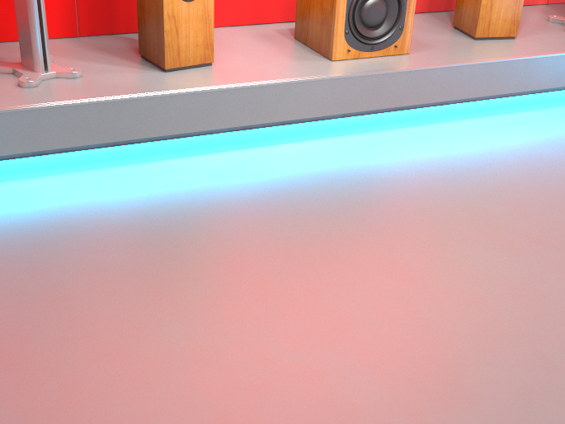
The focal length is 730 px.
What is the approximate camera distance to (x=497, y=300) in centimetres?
191

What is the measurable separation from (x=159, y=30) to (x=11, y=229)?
0.93 metres

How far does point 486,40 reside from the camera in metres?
3.25

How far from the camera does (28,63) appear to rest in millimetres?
2544

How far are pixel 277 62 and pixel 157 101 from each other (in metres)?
0.59

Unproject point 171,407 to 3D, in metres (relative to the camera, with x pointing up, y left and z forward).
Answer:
(-0.40, 0.23, 1.50)

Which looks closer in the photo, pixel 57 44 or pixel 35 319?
pixel 35 319

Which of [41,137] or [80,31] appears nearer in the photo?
[41,137]

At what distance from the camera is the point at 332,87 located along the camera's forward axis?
8.91 feet

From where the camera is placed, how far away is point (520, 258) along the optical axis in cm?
210

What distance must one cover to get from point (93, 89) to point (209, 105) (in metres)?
0.39

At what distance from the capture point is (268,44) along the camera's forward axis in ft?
10.0

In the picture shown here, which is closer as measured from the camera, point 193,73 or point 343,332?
point 343,332

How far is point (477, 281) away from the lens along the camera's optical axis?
1.98 metres

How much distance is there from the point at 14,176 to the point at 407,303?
4.51ft

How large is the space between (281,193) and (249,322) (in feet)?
2.33

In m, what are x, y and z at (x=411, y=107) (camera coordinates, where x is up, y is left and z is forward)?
(0.45, -0.55, 3.16)

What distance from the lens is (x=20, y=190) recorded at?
232cm

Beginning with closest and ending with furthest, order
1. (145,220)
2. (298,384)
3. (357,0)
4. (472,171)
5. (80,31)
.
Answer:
1. (298,384)
2. (145,220)
3. (472,171)
4. (357,0)
5. (80,31)

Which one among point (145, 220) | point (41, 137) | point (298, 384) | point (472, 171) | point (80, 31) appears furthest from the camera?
point (80, 31)

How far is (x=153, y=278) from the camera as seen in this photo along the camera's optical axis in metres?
1.92

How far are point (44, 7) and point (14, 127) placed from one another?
450 mm

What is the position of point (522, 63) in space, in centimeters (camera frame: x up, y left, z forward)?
(61, -99, 305)
